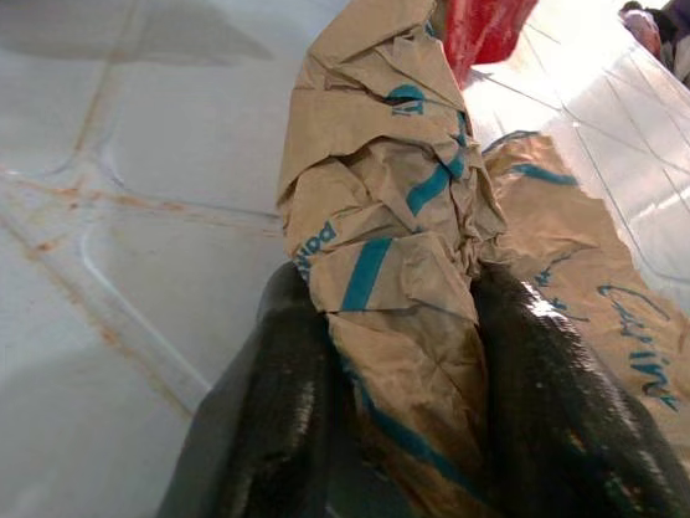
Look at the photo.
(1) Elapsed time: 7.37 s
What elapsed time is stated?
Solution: 7.37 seconds
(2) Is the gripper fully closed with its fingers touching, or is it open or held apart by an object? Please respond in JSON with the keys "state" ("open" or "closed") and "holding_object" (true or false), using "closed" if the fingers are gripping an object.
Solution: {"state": "closed", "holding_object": true}
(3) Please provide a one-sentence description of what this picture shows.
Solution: Two dark gripper fingers hold a crumpled piece of brown paper with blue markings above a pale tiled surface, with more brown paper and a red object nearby.
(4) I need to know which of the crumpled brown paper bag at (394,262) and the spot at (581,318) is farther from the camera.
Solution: The spot at (581,318).
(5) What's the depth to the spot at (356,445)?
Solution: 8.2 centimeters.
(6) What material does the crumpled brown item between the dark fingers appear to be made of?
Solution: It appears to be made of paper.
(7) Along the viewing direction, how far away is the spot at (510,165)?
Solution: 13.1 centimeters.
